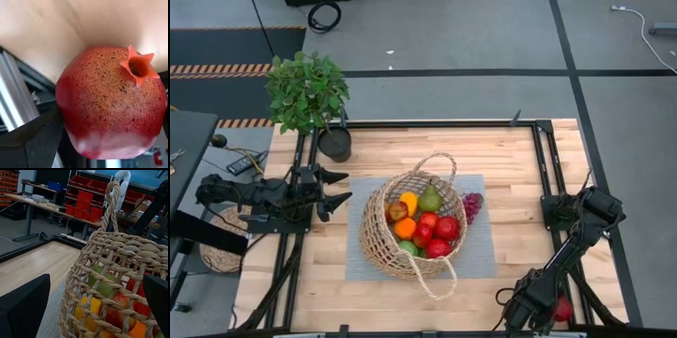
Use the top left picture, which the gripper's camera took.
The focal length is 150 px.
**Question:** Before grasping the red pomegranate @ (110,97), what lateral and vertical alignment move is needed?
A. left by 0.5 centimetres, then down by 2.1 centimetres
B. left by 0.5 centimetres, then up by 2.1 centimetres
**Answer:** B.

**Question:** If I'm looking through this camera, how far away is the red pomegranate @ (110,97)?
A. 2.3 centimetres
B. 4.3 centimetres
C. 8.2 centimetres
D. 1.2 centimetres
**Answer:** C.

